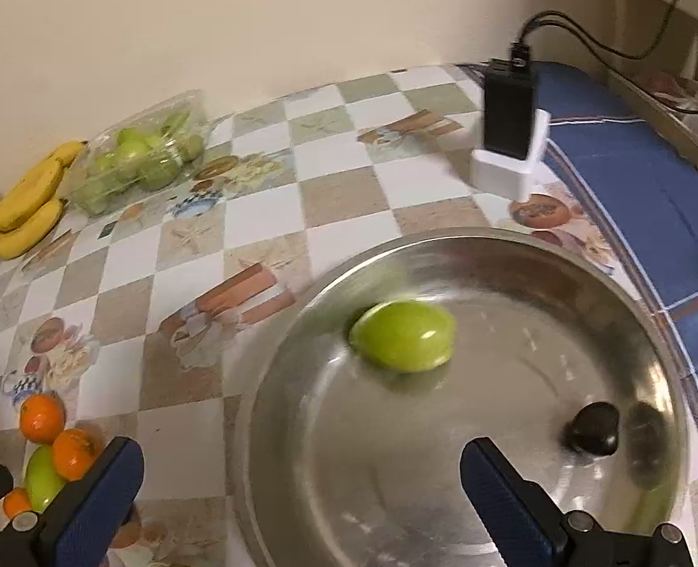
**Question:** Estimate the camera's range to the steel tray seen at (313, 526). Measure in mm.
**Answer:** 157

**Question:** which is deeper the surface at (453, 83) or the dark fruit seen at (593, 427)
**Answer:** surface at (453, 83)

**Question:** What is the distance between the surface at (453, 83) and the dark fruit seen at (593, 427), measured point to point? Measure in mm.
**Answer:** 379

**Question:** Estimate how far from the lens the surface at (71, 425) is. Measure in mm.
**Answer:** 216

